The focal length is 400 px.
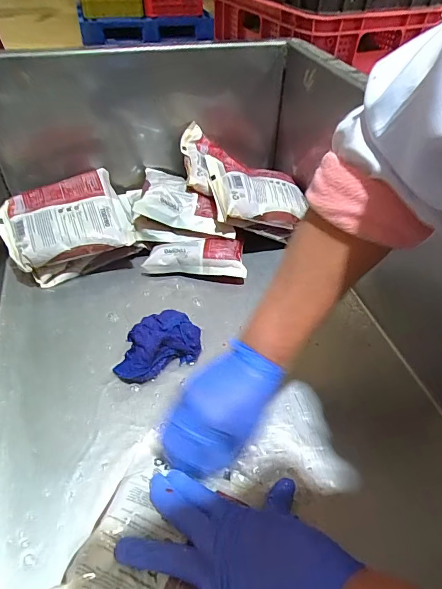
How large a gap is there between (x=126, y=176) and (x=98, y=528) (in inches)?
21.76

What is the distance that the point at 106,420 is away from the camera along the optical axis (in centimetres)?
41.1

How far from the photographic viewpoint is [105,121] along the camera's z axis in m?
0.679

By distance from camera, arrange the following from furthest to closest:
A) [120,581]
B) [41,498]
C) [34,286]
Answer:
1. [34,286]
2. [41,498]
3. [120,581]

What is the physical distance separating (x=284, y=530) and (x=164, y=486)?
0.105 meters

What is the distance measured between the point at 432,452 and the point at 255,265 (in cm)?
35.5

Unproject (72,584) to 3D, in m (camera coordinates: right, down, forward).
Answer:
(-0.105, 0.205, 0.280)

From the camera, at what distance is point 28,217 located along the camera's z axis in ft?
1.718

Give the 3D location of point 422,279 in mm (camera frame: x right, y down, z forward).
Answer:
(284, -21, 558)

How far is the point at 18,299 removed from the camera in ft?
1.714

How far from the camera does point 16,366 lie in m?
0.445

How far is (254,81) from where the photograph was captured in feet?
2.120

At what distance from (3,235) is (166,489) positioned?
392 millimetres

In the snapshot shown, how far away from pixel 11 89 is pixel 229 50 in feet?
1.044

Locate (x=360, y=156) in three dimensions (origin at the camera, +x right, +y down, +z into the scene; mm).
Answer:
(99, -98, 282)

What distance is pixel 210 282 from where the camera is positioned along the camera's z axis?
56.3 cm

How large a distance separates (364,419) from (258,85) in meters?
0.557

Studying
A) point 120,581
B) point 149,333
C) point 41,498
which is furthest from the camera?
point 149,333

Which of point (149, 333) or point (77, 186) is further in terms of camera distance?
point (77, 186)

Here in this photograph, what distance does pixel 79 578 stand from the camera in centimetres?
28.3

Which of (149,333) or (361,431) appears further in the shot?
(361,431)

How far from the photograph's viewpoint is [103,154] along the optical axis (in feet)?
2.226

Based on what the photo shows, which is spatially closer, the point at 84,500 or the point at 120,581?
the point at 120,581
